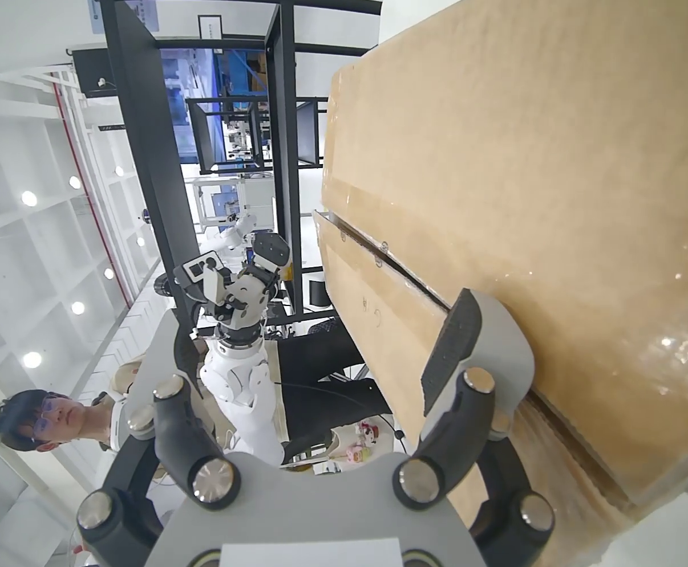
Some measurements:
Estimate how far from the lens the point at column 437, row 121 is. In mm, please. Format: JSON
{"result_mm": 119}
Relative to the camera, is the point at column 383, row 63 nearer than the point at column 526, row 70? Format: JSON
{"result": false}
What's the camera's distance to the cardboard box seen at column 513, row 179, in mm? Format: JSON
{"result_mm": 88}
Depth to the point at column 493, row 255, please. In mm, please. Format: JSON
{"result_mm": 99}
